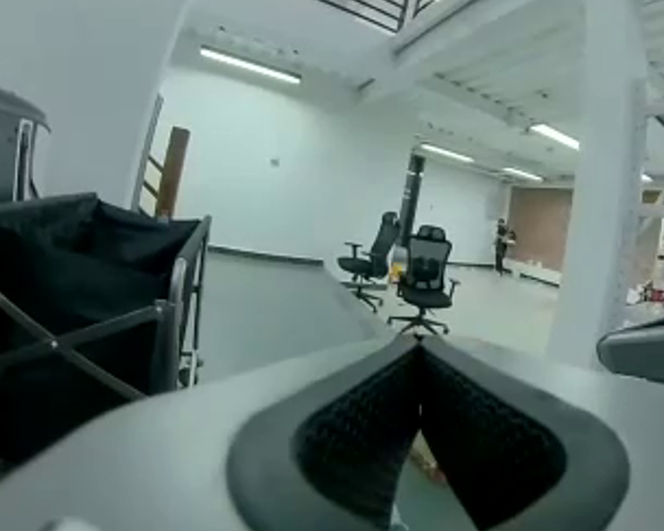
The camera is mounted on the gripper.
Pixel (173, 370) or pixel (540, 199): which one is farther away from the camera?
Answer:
pixel (540, 199)
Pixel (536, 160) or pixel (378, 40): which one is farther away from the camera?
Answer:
pixel (536, 160)
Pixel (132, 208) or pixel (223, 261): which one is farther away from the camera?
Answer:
pixel (223, 261)
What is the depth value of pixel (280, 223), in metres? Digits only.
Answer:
4.34
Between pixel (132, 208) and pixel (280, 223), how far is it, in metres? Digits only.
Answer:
2.87
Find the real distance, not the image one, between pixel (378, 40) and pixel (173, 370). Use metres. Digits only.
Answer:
3.42
